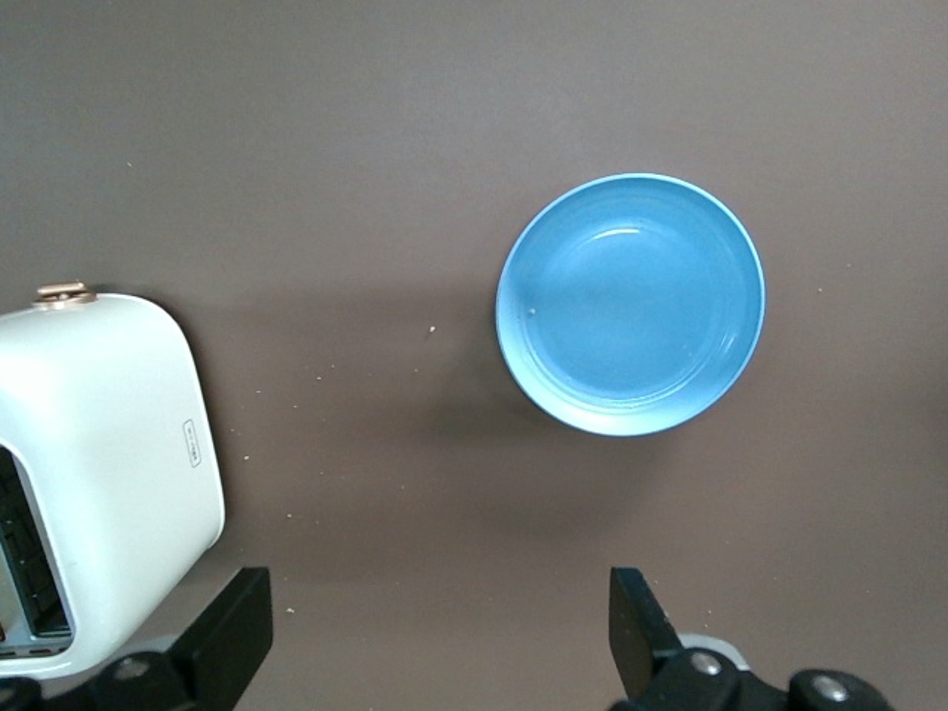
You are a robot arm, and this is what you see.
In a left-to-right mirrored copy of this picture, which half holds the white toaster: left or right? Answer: right
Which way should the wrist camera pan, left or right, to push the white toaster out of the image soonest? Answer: right
